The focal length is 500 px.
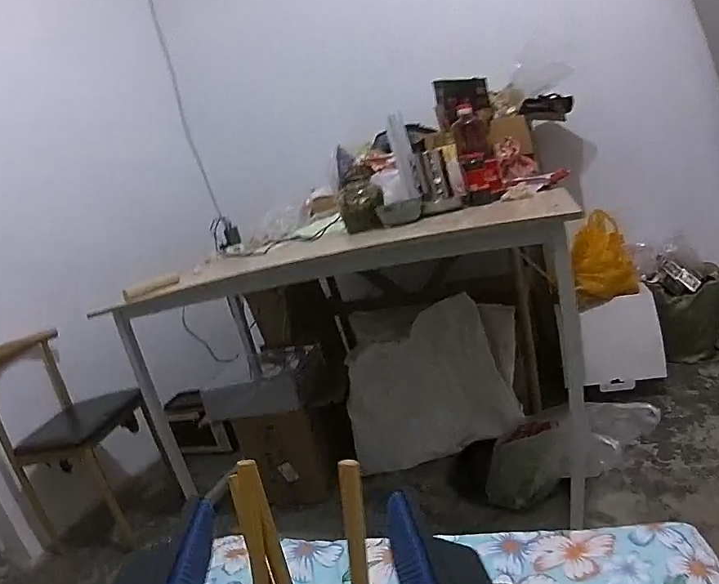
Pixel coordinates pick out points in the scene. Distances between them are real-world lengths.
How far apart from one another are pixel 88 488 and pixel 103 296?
75.8 centimetres

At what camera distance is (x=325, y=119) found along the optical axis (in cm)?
223.3

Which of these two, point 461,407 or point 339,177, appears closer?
point 461,407

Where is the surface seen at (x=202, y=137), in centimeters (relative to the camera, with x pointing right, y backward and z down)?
(-79.7, -249.1, -84.1)

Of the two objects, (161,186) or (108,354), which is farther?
(161,186)

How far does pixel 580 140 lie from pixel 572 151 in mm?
63

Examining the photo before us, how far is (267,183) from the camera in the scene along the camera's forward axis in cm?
242.5

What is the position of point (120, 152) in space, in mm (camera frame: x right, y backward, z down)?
(-1045, -2042, -674)

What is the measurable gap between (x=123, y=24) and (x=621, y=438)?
109.06 inches

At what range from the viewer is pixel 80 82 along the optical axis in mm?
1876

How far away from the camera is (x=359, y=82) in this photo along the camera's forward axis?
2139 mm

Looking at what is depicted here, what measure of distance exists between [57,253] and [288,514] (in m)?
1.272

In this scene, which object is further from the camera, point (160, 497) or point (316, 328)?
point (316, 328)

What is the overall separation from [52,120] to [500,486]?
208.5cm

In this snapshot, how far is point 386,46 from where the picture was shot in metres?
2.051

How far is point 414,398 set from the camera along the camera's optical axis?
56.37 inches

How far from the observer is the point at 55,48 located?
175.9cm

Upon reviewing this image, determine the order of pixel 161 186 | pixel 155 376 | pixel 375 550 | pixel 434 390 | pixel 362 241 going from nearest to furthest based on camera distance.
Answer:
pixel 375 550, pixel 362 241, pixel 434 390, pixel 155 376, pixel 161 186

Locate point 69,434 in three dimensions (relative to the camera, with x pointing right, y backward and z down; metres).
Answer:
(-0.838, -1.243, 0.389)

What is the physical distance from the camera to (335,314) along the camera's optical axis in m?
2.178

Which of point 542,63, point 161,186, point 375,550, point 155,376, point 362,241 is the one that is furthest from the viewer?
point 161,186

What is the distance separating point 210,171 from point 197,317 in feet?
2.638

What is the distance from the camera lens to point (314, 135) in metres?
2.273
